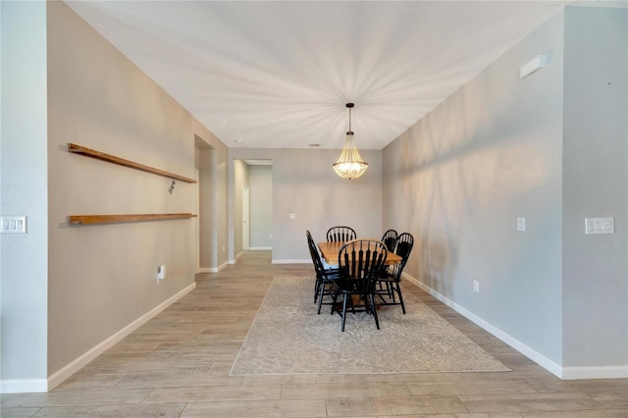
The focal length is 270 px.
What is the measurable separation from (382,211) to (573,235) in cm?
429

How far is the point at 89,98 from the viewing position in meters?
2.11

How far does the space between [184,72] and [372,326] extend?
10.5 feet

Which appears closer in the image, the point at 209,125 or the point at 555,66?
the point at 555,66

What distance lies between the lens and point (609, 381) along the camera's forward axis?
1854 millimetres

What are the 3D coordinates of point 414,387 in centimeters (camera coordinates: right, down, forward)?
(67, 119, 179)

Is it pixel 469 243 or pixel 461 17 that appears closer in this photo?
pixel 461 17

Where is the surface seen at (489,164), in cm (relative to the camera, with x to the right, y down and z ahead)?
(170, -43, 261)

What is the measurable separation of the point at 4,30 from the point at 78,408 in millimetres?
2418

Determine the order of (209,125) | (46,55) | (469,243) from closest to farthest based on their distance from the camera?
(46,55), (469,243), (209,125)

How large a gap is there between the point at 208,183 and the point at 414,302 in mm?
4203

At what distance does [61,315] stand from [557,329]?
11.3 ft

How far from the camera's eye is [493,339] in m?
2.44

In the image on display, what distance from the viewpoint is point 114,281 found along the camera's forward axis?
93.3 inches

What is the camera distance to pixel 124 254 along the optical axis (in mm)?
2500

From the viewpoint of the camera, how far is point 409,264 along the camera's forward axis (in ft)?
15.0

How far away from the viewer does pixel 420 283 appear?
409cm

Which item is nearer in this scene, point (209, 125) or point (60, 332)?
point (60, 332)

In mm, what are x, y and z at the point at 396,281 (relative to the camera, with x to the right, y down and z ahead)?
(926, 805, 3004)

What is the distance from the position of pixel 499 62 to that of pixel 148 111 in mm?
3515

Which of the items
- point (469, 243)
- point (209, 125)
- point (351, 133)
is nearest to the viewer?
point (469, 243)

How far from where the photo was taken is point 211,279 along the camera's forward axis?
4629 mm

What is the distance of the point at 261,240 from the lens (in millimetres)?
8438
